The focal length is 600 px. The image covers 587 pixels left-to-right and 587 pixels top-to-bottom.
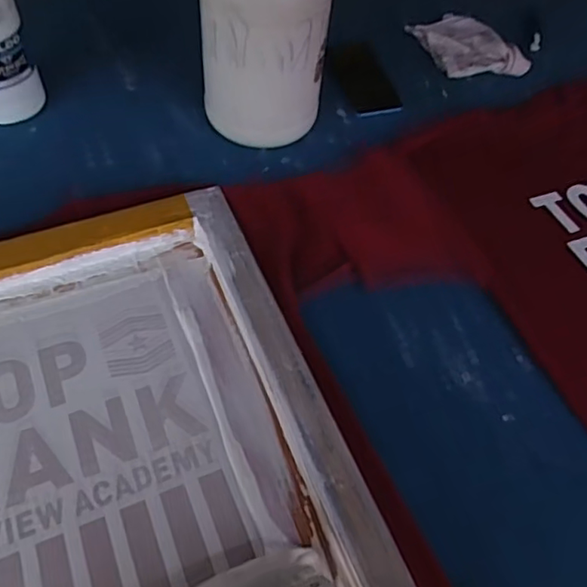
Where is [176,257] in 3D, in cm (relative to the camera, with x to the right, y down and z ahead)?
(-13.3, -4.1, 68.4)

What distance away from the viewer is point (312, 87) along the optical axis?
2.491ft

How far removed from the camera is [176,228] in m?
0.68

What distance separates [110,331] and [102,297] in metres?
0.04

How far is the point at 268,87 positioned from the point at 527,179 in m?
0.36

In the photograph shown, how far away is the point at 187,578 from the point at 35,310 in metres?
0.32

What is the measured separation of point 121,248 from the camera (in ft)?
2.24

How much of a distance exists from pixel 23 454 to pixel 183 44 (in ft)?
2.13

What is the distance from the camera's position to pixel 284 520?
52.6 cm

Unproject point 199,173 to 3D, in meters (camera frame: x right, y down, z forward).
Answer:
(-0.118, -0.151, 0.751)

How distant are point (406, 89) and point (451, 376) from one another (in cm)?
47.9

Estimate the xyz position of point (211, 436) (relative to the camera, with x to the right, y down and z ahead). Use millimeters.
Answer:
(-77, 134, 563)

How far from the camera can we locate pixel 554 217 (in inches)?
30.51

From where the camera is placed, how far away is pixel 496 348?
0.64 meters

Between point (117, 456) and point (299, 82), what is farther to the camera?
point (299, 82)

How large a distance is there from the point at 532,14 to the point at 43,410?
1020 mm

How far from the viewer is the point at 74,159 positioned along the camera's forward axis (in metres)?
0.76

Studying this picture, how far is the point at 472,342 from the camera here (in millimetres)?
647

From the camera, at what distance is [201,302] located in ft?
2.13

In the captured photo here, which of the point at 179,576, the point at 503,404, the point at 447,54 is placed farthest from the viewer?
the point at 447,54

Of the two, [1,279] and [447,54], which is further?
[447,54]

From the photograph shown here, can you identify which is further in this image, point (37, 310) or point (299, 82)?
point (299, 82)

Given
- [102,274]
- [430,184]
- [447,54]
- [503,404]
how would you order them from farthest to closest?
[447,54] > [430,184] > [102,274] > [503,404]
